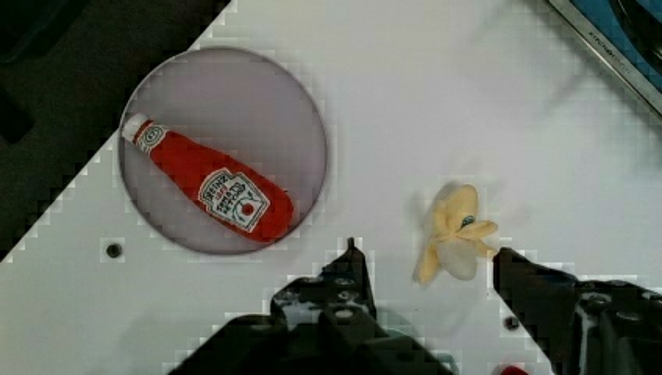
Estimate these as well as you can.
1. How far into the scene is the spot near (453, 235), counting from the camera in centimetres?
58.6 centimetres.
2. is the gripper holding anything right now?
No, nothing visible between the jaws
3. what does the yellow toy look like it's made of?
It looks like soft plush fabric.
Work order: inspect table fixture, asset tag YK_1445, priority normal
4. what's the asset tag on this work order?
The asset tag is YK_1445.
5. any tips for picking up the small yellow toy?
Pinch its body gently
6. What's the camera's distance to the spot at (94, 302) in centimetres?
57.8 centimetres.
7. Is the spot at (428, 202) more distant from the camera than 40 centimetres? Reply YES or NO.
YES.
